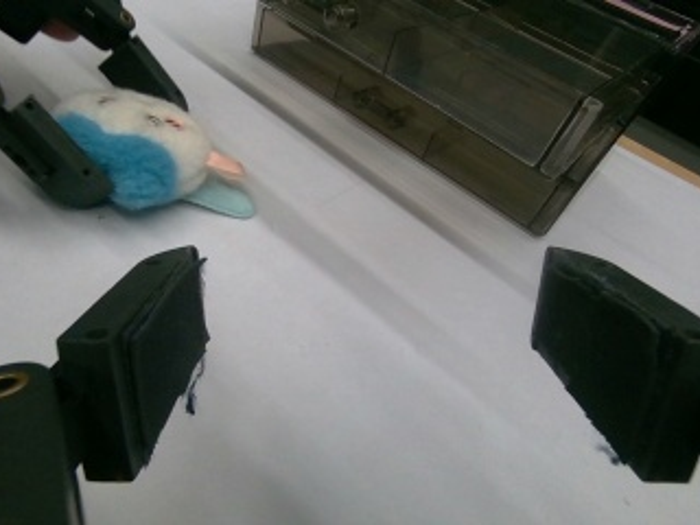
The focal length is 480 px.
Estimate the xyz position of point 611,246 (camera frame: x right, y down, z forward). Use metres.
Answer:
(0.150, -0.009, 0.279)

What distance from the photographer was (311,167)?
0.248 m

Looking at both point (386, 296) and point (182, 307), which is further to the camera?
point (386, 296)

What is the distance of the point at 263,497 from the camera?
0.425 ft

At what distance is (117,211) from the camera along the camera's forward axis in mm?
188

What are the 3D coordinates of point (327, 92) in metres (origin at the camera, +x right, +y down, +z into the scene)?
(-0.015, -0.109, 0.304)

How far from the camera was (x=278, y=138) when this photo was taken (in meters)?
0.259

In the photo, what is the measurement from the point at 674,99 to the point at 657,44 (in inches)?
56.07

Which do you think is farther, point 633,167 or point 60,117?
point 633,167

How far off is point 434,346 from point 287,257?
0.227 ft

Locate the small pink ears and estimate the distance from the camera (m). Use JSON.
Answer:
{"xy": [226, 165], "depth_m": 0.199}

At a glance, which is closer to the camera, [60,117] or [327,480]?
[327,480]

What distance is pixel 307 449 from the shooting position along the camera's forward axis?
0.469 feet

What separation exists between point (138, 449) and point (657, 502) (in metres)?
0.177

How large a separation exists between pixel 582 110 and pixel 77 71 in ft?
0.817

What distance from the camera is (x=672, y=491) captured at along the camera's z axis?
17.1 centimetres

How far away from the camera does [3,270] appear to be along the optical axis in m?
0.155

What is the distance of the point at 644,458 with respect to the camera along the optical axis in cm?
7.4
